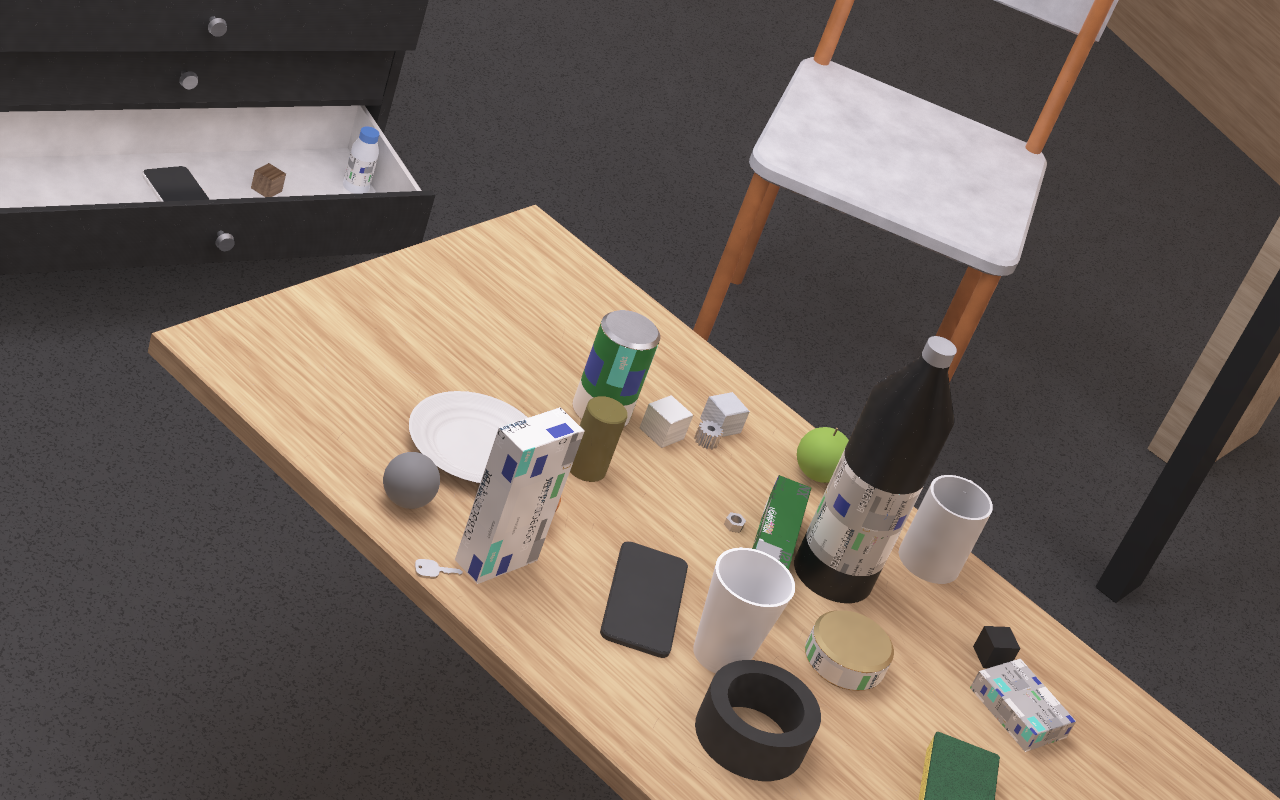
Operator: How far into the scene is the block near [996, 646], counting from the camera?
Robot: 223 cm
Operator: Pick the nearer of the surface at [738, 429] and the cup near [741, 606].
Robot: the cup near [741, 606]
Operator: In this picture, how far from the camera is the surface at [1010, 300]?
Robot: 411 cm
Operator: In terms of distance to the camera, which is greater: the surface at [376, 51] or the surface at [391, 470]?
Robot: the surface at [376, 51]
